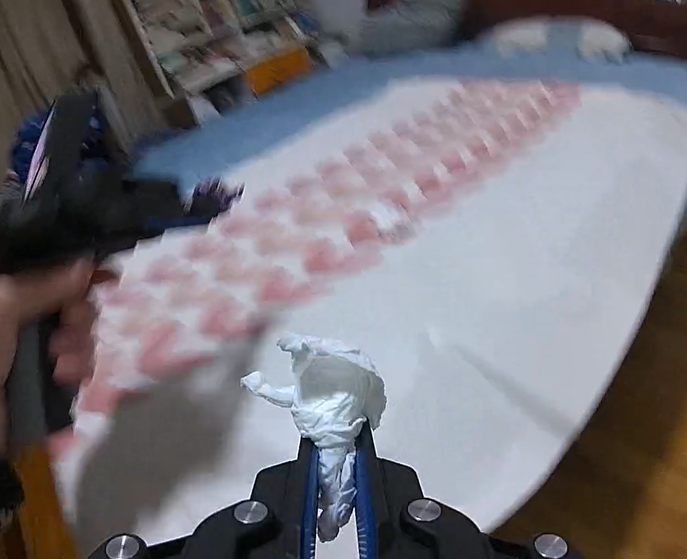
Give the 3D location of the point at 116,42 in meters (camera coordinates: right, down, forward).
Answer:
(-1.261, -1.404, 1.828)

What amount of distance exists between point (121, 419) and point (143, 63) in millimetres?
2358

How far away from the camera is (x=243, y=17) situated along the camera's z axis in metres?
2.14

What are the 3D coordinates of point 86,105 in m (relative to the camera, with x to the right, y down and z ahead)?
(-0.159, -0.115, 0.208)

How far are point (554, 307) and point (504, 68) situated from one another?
1.09m

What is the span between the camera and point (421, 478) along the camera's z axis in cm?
21.6

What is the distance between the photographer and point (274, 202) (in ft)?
2.21

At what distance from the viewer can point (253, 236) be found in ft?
1.92

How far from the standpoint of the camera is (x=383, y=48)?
168.1cm

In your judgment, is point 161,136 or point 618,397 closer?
point 618,397

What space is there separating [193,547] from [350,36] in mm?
2814

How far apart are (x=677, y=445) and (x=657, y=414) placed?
0.269 feet

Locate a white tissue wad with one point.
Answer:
(333, 402)

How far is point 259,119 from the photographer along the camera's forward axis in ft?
4.43

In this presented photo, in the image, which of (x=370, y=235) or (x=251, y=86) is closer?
(x=370, y=235)

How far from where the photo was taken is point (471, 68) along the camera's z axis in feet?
3.85

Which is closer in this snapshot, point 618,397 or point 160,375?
point 160,375

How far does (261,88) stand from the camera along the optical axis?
2112 mm
